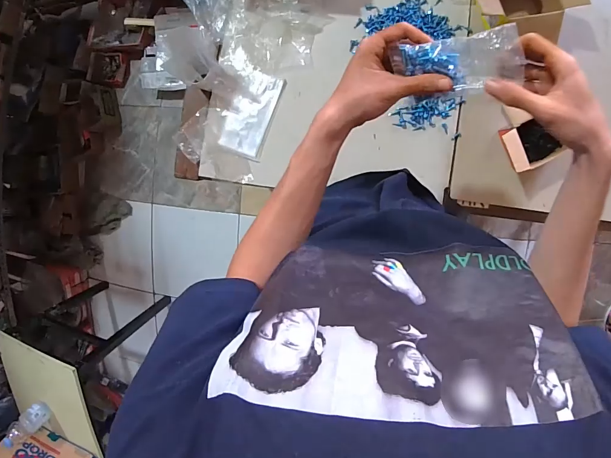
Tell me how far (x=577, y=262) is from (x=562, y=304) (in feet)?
0.154

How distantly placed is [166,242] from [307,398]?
4.889 ft

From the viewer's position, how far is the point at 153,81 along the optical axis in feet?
4.368

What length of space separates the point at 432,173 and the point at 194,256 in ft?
3.794

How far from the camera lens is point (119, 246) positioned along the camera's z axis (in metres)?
1.620

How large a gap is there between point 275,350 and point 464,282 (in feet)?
0.568

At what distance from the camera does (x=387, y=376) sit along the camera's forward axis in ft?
0.683

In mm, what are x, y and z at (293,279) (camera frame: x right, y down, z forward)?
(-10, 43, 312)

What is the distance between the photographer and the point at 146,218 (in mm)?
1544

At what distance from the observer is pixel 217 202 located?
1446 mm

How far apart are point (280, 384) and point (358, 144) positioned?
1.720ft

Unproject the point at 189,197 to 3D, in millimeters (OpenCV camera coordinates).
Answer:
(-480, -119, 1477)

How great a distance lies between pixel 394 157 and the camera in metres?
0.652

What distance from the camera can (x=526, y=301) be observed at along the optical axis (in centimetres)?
26.5

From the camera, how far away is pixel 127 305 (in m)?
1.649

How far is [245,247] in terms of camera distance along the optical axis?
393mm

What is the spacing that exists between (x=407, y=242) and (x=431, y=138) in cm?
36.6

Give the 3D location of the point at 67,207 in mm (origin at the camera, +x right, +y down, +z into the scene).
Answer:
(-1119, -67, 1471)
